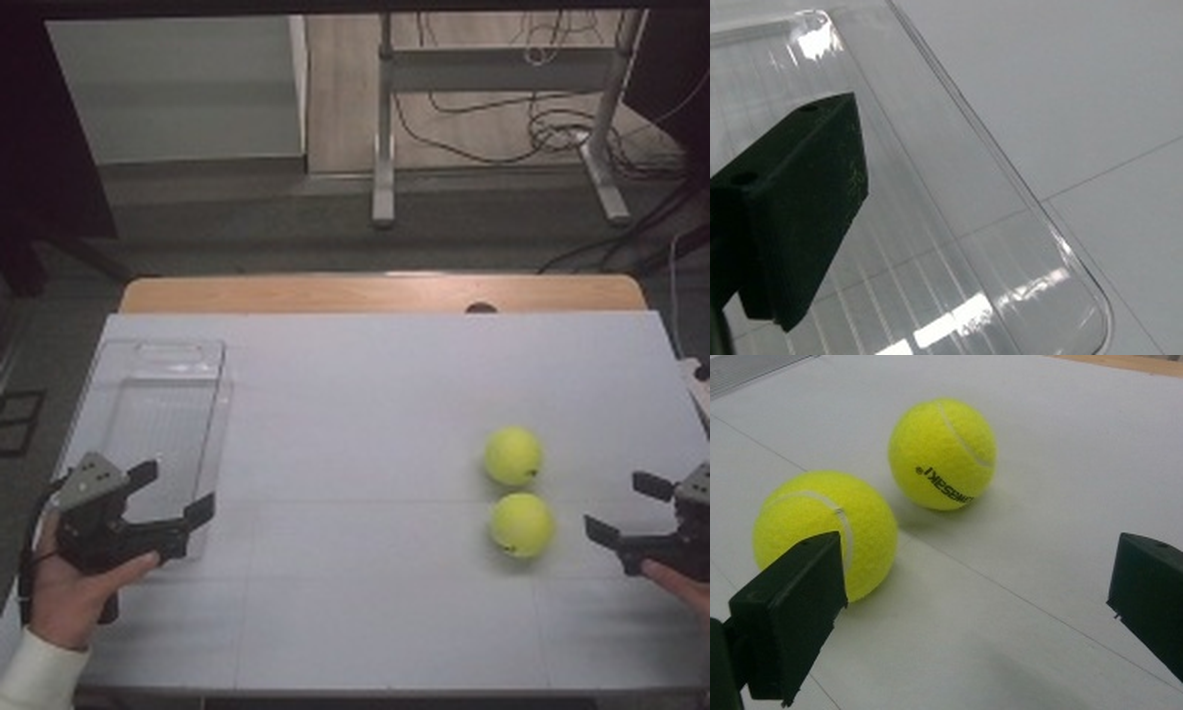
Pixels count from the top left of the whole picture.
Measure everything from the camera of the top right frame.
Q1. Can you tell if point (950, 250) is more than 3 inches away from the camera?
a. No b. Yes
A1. b

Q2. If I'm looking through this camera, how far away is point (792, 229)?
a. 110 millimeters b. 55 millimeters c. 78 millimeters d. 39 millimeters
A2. c

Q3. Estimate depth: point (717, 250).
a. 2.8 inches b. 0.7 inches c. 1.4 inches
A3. a

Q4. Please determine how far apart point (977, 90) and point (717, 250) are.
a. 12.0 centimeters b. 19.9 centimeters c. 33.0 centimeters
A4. b

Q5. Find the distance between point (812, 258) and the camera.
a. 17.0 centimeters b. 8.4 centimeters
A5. b

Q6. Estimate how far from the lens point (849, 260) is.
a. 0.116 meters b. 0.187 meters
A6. b

